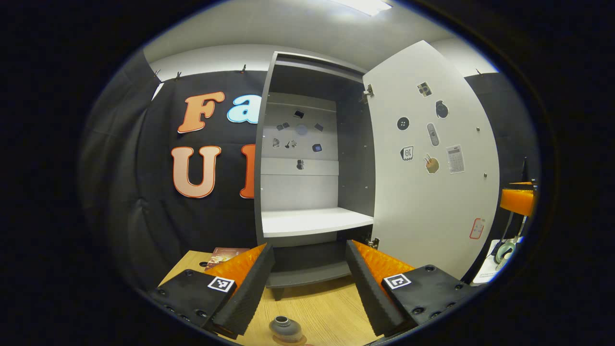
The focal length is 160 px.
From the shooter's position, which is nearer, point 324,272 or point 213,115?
point 324,272

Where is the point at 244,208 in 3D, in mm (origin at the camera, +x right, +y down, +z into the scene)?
(-312, 188, 720)

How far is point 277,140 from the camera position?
0.638m

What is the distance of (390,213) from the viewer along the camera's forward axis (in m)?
0.369

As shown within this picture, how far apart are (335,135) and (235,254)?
0.763 metres

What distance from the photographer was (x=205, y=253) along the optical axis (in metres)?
0.619

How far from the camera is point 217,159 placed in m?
0.691

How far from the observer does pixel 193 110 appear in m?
0.650

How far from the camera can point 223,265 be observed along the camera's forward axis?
0.285ft

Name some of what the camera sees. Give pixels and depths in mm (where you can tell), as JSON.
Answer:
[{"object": "grey cabinet", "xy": [308, 223], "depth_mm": 416}, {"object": "reddish coaster", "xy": [294, 341]}, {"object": "wooden table", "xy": [331, 298]}]

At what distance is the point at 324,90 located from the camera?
0.587 m

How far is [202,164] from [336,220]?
0.706 m

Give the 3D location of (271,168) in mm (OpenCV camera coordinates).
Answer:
(-141, -33, 613)

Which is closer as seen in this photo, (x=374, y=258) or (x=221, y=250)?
(x=374, y=258)

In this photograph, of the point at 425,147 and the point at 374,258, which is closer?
the point at 374,258

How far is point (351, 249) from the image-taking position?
0.123 metres

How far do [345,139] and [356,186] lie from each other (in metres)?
0.244

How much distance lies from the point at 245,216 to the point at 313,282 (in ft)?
1.647
